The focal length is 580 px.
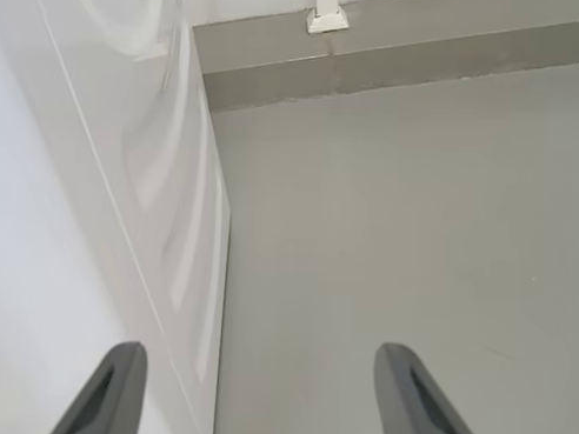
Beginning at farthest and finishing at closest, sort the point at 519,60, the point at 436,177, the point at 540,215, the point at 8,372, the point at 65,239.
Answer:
the point at 519,60 > the point at 436,177 > the point at 540,215 > the point at 8,372 > the point at 65,239

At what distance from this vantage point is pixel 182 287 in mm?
486

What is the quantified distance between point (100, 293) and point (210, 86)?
0.853 meters

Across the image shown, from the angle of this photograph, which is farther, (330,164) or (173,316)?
(330,164)

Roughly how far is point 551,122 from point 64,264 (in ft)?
2.811

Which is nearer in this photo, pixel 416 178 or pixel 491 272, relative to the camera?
pixel 491 272

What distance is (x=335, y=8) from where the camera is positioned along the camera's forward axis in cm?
119.2

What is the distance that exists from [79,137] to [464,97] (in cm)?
87.6

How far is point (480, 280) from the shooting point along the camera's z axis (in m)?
0.687

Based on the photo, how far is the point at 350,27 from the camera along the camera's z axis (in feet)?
3.891

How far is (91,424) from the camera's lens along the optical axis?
3.21 inches

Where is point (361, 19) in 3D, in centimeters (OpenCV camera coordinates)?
(13.4, -37.9, 121.7)

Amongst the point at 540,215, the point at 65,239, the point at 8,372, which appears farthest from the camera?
the point at 540,215

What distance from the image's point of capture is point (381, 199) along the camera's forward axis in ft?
2.779

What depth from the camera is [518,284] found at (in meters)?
0.677

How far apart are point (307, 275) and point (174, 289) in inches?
11.49

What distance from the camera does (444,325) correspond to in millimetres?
636

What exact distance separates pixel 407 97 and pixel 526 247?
0.447 metres

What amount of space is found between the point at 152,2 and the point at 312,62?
0.614 m

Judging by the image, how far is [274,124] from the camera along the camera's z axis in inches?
42.36

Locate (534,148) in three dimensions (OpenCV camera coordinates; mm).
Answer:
(355, -96, 902)

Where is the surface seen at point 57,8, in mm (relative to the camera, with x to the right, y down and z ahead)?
(-114, -101, 290)

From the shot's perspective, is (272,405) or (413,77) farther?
(413,77)
